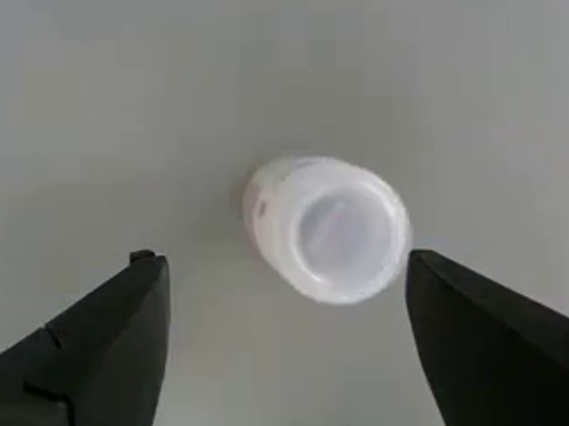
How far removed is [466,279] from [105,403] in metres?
0.057

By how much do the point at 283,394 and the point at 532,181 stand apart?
110mm

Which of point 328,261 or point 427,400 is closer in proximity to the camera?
point 328,261

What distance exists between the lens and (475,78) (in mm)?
193

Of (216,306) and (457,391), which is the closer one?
(457,391)

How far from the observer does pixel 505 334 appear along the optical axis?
7.6cm

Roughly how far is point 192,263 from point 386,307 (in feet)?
0.217

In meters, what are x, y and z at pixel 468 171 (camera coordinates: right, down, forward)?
(0.061, -0.014, 0.196)

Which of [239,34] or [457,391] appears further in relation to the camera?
[239,34]

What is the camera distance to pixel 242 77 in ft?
0.595

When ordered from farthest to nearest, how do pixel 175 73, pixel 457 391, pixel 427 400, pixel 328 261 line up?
pixel 427 400, pixel 175 73, pixel 328 261, pixel 457 391

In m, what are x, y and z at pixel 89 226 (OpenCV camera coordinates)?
(-0.062, 0.004, 0.179)

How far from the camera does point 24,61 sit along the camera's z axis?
17.0 centimetres

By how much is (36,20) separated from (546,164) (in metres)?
0.173

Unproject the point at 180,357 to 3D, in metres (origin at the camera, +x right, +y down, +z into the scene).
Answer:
(-0.034, 0.047, 0.188)

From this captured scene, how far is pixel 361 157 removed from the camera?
19.0 centimetres

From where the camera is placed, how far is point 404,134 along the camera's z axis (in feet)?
0.628

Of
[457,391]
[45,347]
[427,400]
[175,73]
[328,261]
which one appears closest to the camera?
[45,347]

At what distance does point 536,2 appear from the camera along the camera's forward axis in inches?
7.61

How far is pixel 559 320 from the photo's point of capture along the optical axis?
7.8 centimetres

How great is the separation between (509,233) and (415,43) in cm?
7.2

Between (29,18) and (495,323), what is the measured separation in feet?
0.519

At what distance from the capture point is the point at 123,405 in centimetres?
7.7
